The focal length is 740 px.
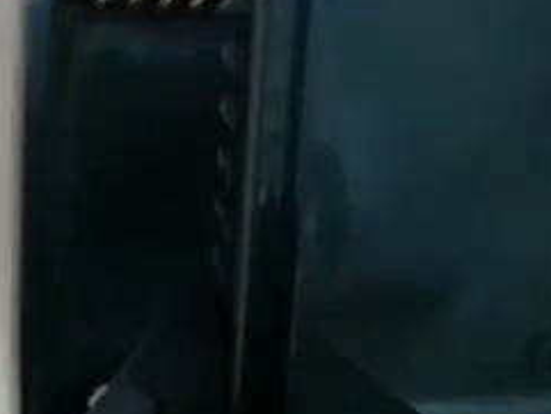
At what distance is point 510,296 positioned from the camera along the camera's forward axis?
0.726 feet

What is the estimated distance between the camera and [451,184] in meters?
0.208

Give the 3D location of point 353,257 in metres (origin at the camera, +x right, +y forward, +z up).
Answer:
(0.019, 0.201, -0.013)

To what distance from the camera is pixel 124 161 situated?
197 mm

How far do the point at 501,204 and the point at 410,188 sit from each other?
2.8 cm

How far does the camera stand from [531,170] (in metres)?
0.217

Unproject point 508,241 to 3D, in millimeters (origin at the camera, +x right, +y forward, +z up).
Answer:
(61, 218, -9)

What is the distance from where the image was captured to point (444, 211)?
0.209m

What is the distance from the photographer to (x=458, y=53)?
0.660 ft

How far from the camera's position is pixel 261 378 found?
2.99 inches

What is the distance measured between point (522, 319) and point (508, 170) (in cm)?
4.2

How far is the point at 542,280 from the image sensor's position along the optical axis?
8.83 inches

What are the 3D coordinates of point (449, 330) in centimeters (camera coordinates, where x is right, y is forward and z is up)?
(4.5, 21.6, -3.3)

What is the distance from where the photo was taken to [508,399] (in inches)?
8.88
